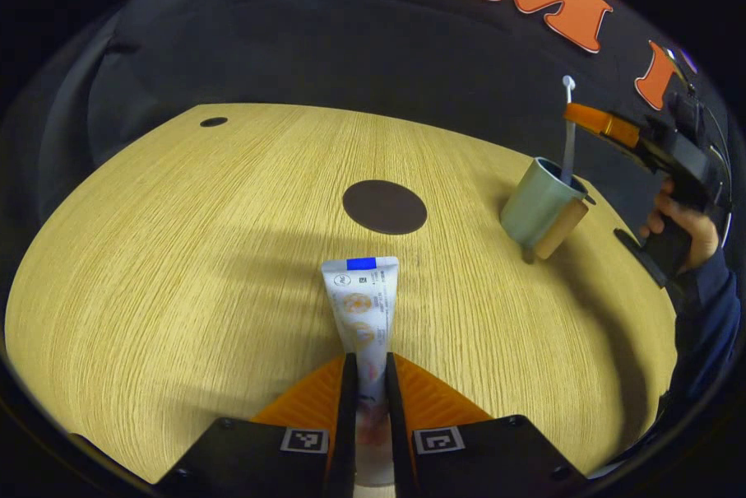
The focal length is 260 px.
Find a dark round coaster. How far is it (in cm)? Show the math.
Pixel: (383, 206)
Edge pixels: (342, 196), (427, 217)
Size in pixels = √((427 - 342)² + (217 - 196)²) = 88 px
Actual size ≈ 9.7 cm
Depth = focal length × actual size / size in pixels = 260 × 9.7 / 88 = 28.7 cm
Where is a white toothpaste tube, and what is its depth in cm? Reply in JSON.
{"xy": [363, 297], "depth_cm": 12.9}
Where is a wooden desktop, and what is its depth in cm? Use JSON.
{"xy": [173, 272], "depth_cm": 17.5}
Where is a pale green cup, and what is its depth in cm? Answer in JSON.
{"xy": [539, 206], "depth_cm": 24.6}
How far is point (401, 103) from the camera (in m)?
0.479
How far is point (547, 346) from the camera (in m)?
0.186
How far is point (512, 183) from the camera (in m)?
0.402
